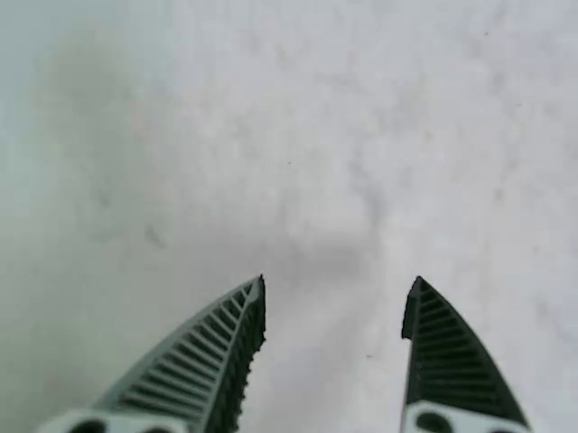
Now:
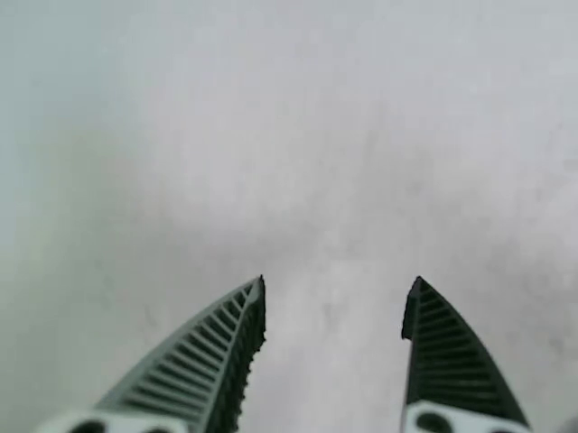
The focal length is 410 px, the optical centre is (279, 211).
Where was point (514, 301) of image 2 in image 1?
out of view
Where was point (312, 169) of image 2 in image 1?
[345, 32]
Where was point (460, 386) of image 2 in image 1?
on the gripper
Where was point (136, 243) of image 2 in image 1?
[130, 145]
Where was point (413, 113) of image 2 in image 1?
out of view
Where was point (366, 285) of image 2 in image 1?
[417, 180]
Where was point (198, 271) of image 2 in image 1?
[207, 175]
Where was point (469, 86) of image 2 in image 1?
out of view
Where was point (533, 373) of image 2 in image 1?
out of view
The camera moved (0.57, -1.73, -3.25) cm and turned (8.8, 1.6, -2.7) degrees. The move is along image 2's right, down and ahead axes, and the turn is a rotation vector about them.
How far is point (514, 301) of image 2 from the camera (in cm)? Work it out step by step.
Match in image 1: out of view, so can't triangulate
Depth by eye ≈ 15.9 cm
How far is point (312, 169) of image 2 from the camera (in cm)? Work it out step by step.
Match in image 1: (345, 32)
Lens distortion: small
With the camera's turn undone = (345, 32) rotated by (-8.8, -1.6, 2.7) degrees = (337, 106)
Parallax in y = 106 − 169 = -63 px
Pixels from centre = 106 − 211 = -105 px
Depth = (focal length × move down − pixels from centre × move ahead) ÷ parallax = (410 × (-1.73) − (-105) × (-3.25)) ÷ (-63) = (-709.3 − 341.25) ÷ (-63) = -1050.55 ÷ (-63) = 16.7 cm
